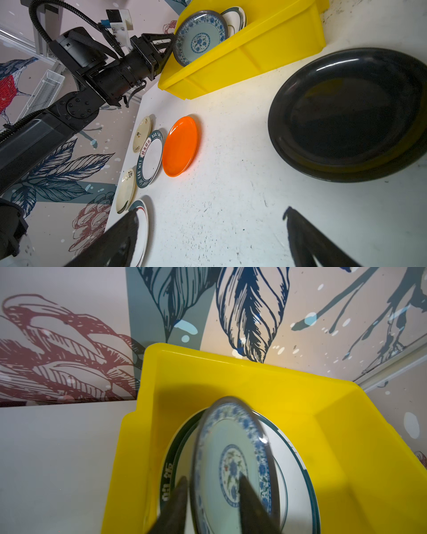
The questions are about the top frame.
How far forward of the tool tip is the black plate @ (351, 116), along the tool axis in millimeters? Leave out the unit. -> 103
I'd like to know the vertical offset, gripper frame, from my fingers' line to the black plate @ (351, 116). Measure in millimeters. -> 25 up
